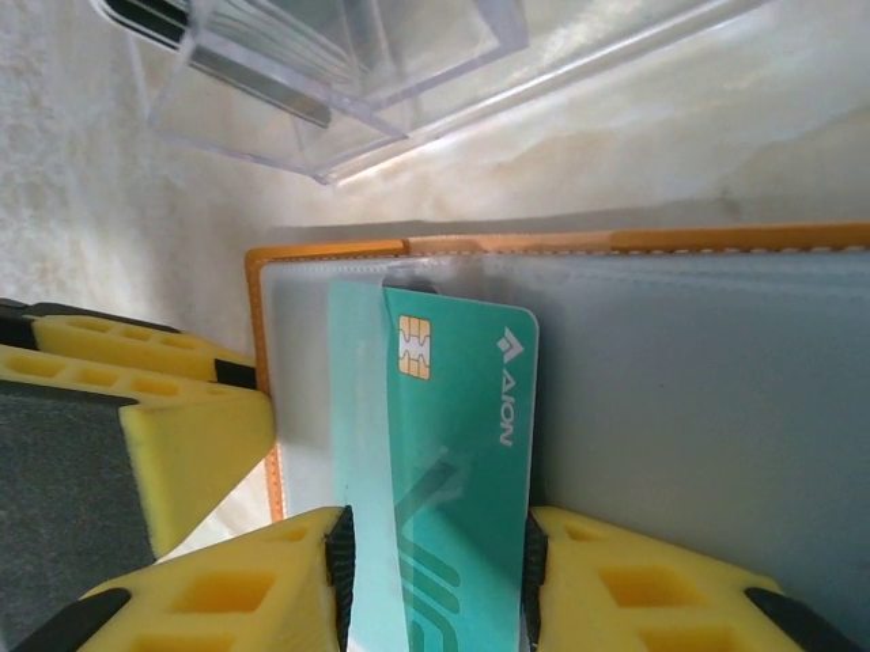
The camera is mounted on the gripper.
Question: Along the tool's pointing axis, how far past the tip is the teal-green card at (430, 370) (cm)?
Answer: 1.3 cm or so.

Question: how to center the jaws on the teal-green card at (430, 370)? left or right, up or down, how much
Measure in cm.
Answer: It needs 0.1 cm to the left and 2.6 cm up.

